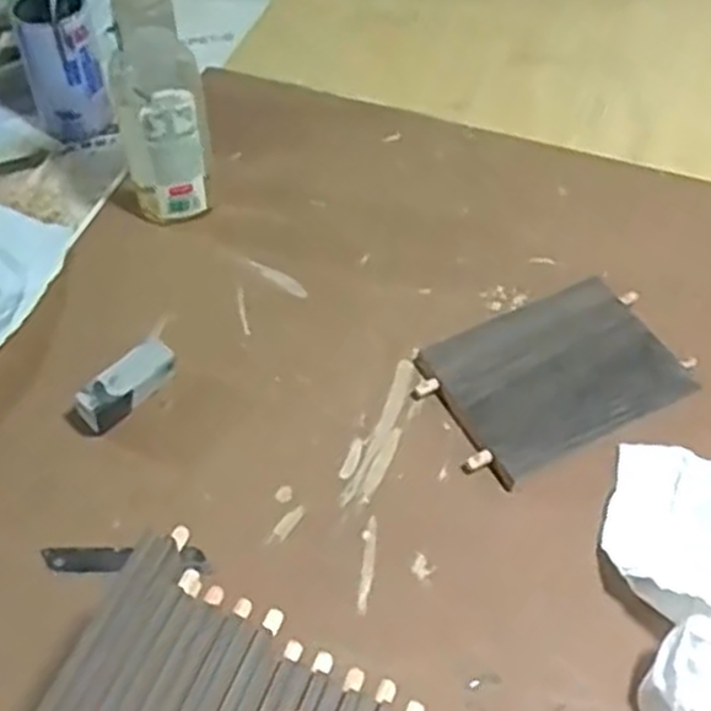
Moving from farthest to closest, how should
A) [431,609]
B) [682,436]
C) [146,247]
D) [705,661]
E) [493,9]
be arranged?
[493,9] → [146,247] → [682,436] → [431,609] → [705,661]

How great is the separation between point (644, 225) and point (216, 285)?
34.1cm

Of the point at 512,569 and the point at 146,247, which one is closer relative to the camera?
the point at 512,569

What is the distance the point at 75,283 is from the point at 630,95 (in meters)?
0.524

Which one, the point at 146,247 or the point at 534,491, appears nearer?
the point at 534,491

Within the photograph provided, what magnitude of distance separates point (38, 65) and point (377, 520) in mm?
471

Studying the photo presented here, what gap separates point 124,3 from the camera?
57.4 cm

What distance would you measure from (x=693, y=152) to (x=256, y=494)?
493mm

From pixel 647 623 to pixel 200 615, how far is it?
27.3cm

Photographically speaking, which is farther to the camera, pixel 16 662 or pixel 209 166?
pixel 209 166

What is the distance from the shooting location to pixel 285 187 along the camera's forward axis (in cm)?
73.4

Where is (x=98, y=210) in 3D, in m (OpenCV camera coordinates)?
(-0.207, -0.117, 0.719)

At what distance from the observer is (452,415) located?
23.69 inches

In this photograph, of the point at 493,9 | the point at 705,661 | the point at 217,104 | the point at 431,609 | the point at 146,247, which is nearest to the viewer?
the point at 705,661

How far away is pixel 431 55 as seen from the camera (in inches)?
33.98

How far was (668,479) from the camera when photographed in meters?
0.582

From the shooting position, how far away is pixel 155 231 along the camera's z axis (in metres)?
0.689

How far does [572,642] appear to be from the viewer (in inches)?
20.53

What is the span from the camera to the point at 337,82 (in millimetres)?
847

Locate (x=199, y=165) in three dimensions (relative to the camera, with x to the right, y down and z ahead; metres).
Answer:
(-0.117, -0.142, 0.670)

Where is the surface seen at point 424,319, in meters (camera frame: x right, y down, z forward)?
(0.050, -0.026, 0.658)

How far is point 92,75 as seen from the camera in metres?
0.757

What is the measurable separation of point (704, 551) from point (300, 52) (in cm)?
58.4
